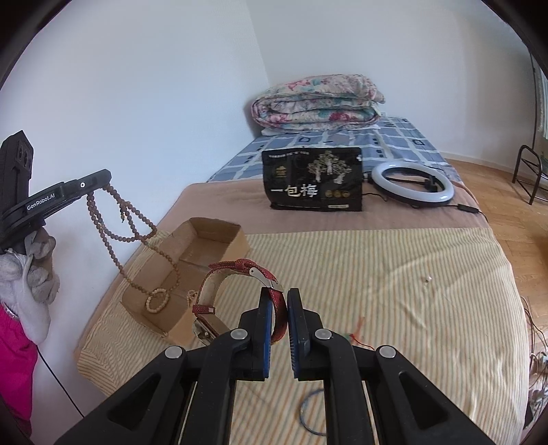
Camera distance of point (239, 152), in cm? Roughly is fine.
105
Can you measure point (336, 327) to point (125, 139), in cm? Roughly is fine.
72
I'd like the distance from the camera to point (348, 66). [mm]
1061
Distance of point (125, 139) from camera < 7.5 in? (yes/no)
no
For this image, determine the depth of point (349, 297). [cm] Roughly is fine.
31
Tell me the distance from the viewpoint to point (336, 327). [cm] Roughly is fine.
28
